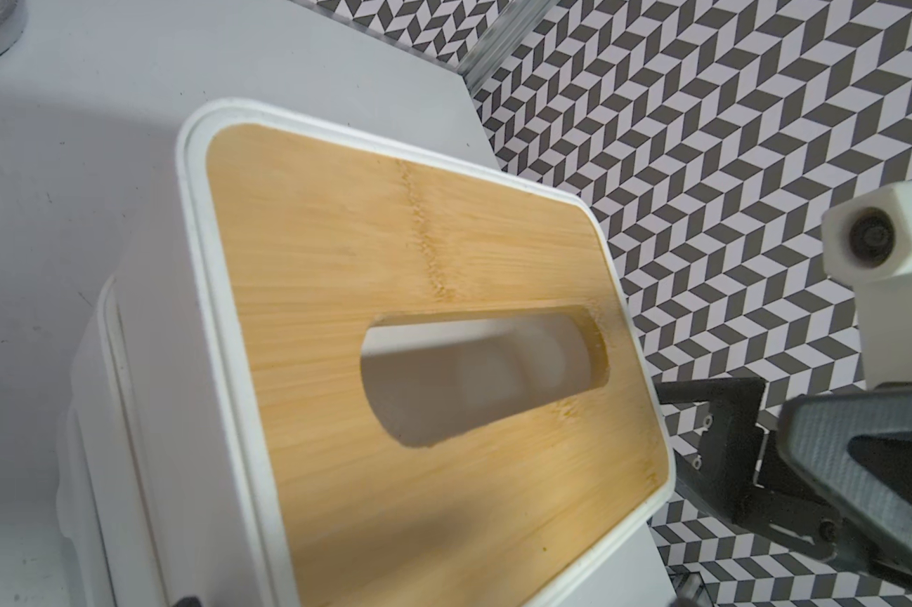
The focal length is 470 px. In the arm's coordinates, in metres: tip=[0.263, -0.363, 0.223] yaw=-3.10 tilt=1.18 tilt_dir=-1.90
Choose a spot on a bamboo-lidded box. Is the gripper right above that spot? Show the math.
Bamboo-lidded box: at (419, 535)
Where the gripper would land: (401, 601)
Error right in the picture ≈ 0.004 m
Error up in the picture ≈ 0.012 m
Picture right, in the arm's axes = (cos(yaw), sin(yaw)) = (cos(-3.10), sin(-3.10)) = (-0.999, -0.042)
Picture up, in the arm's axes = (-sin(yaw), cos(yaw)) = (0.042, -0.999)
Move = error right × picture right + error up × picture up = 0.004 × (-0.999, -0.042) + 0.012 × (0.042, -0.999) = (-0.003, -0.012) m
Target = tip + move = (0.263, -0.363) + (-0.003, -0.012) = (0.260, -0.375) m
Length of the move = √((-0.003)² + (-0.012)²) = 0.012 m
Lined up (within 0.02 m)? 0.012 < 0.02, so yes
